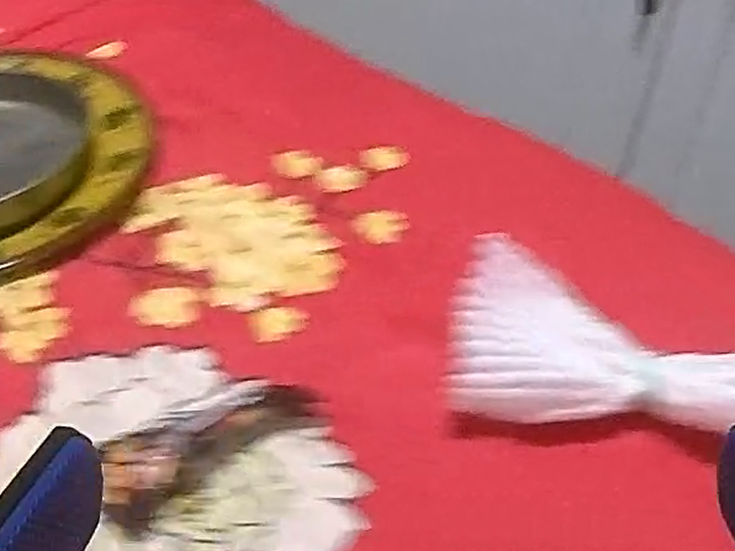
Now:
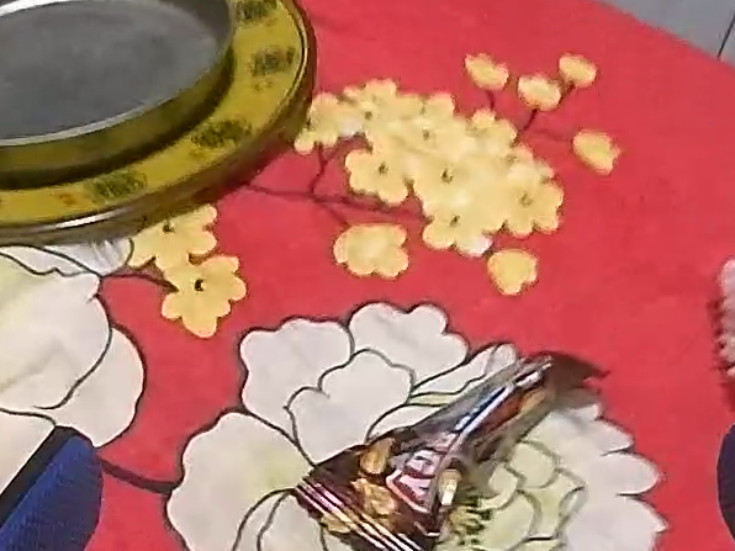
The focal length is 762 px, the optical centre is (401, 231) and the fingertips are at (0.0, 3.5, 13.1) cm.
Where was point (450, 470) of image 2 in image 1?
[172, 462]
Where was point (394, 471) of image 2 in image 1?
[133, 461]
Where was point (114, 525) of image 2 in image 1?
out of view
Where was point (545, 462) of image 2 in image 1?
[271, 468]
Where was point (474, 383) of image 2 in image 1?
[216, 403]
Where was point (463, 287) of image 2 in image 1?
[233, 335]
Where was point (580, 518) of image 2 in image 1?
[291, 512]
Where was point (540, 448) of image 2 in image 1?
[269, 456]
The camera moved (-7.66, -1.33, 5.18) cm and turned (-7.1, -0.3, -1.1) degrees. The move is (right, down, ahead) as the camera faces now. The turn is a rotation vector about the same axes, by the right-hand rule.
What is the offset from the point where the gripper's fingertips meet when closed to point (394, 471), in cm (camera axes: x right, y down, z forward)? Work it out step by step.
Same point in image 1: (133, 461)
Lens distortion: too large to triangulate
Depth ≈ 16.0 cm
Right of the camera ≈ -0.2 cm
Down from the camera ≈ 5.2 cm
From the fingertips = (right, down, depth) - fingertips = (-0.2, 5.2, 16.0) - (0.0, 3.5, 13.1) = (-0.2, 1.7, 2.9) cm
Between the fingers? no
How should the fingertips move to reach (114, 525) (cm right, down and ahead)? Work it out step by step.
Same point in image 1: out of view, so can't triangulate
Depth ≈ 14.7 cm
Right of the camera ≈ -6.2 cm
Down from the camera ≈ 6.3 cm
From the fingertips = (right, down, depth) - fingertips = (-6.2, 6.3, 14.7) - (0.0, 3.5, 13.1) = (-6.2, 2.8, 1.6) cm
Between the fingers? no
